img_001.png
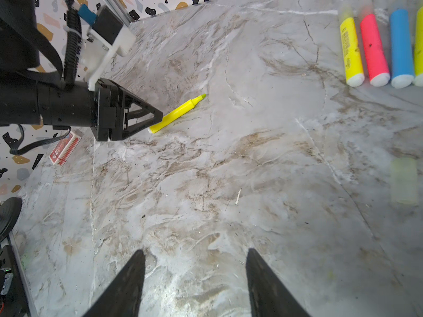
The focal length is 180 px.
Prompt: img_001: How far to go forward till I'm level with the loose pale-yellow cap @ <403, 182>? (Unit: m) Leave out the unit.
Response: 0.07

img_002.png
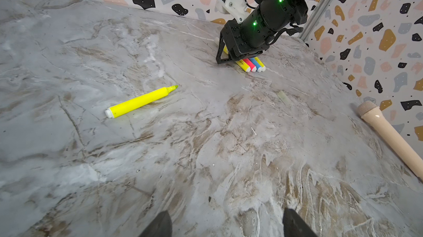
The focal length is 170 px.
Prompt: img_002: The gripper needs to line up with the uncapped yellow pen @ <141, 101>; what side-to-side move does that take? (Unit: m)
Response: 0.13 to the left

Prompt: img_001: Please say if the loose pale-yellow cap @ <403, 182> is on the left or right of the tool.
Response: right

